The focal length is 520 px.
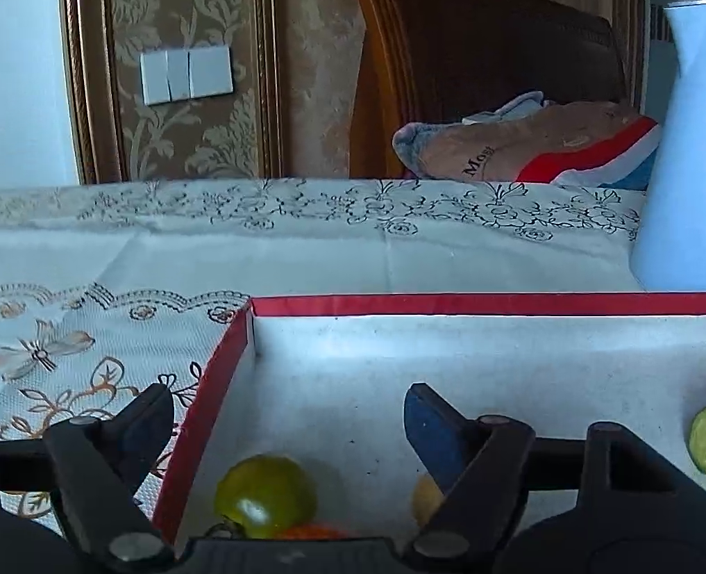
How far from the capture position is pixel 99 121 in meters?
0.728

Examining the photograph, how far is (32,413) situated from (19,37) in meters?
0.702

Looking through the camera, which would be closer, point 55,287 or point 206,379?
point 206,379

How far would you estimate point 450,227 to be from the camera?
43.4 centimetres

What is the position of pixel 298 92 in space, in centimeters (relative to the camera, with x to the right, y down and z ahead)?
(-11.1, -41.5, 105.2)

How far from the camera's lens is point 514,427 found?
10.0 cm

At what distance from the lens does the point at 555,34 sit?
5.277 ft

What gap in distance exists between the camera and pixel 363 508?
0.609 feet

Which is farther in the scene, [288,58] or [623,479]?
[288,58]

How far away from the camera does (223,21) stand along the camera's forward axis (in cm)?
82.4

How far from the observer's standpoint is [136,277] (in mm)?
342

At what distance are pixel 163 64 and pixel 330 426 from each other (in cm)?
76.2

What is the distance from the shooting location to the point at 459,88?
1.213m

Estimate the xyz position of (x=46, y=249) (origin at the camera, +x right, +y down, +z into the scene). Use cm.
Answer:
(-25.5, -3.0, 38.0)

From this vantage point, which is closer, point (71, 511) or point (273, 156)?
point (71, 511)

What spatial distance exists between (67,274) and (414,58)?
968mm

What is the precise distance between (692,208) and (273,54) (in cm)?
83.2
